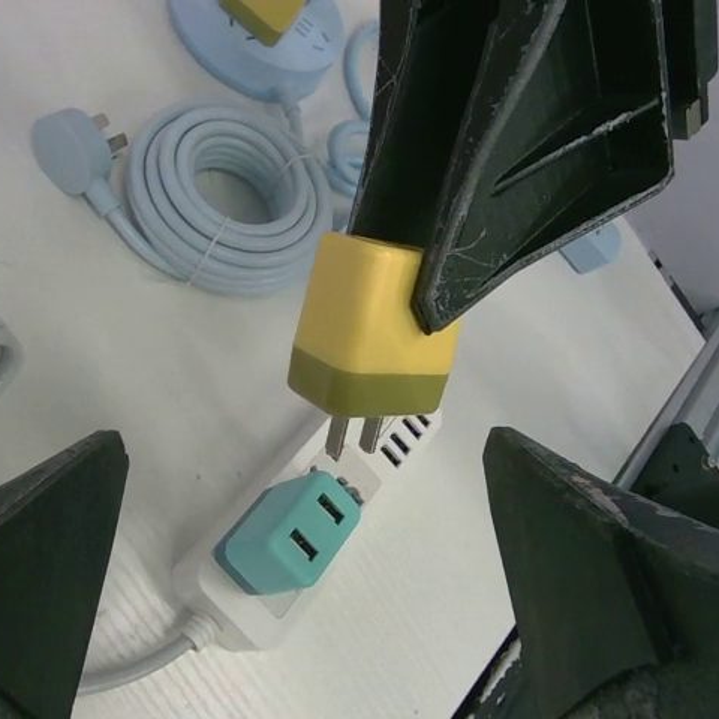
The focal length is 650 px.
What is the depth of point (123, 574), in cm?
26.7
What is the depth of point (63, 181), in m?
0.30
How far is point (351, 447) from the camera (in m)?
0.31
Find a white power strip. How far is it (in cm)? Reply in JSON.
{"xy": [256, 617], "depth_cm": 25.7}
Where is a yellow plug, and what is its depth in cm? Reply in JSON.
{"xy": [370, 366], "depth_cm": 16.0}
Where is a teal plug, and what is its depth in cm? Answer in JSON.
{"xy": [277, 547], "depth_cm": 22.1}
